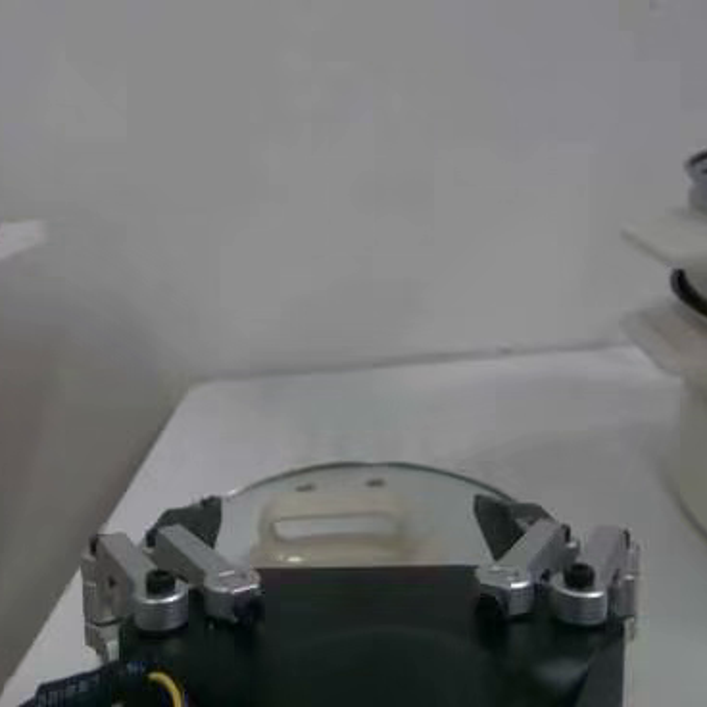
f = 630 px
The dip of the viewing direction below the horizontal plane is 22 degrees.
